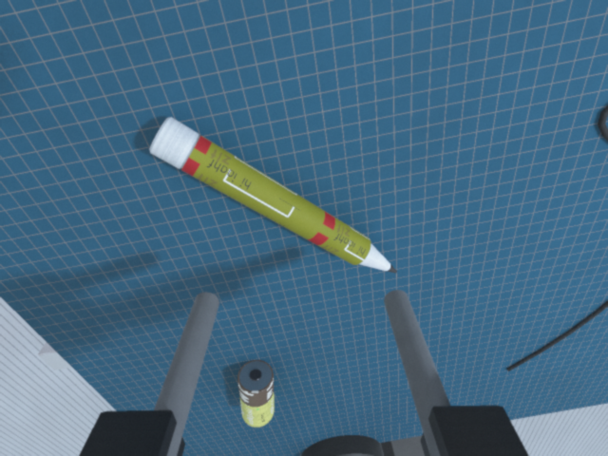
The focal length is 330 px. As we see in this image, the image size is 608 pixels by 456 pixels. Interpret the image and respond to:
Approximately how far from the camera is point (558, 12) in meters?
0.136

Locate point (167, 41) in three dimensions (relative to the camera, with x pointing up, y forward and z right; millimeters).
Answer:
(74, 130, -54)

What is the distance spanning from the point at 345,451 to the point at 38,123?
1.170ft

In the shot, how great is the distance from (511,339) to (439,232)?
14.1 cm

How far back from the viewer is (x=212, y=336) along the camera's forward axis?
232mm

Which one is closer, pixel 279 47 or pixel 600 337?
pixel 279 47

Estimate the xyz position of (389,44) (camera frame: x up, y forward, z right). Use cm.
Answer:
(7.7, 13.7, 3.5)

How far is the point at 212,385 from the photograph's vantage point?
26.5 cm

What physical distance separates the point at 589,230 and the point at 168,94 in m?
0.252

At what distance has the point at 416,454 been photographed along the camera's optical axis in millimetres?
2350

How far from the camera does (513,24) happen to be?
5.39 inches

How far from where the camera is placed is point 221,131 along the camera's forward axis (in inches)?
5.97

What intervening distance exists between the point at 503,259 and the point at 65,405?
8.006 feet

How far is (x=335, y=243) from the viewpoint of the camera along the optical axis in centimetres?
17.2

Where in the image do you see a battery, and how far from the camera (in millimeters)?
[256, 392], 230 millimeters

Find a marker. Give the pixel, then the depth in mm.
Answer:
(262, 194), 153 mm

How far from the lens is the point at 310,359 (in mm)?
257

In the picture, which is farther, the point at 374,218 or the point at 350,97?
the point at 374,218

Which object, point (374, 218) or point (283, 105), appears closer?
point (283, 105)
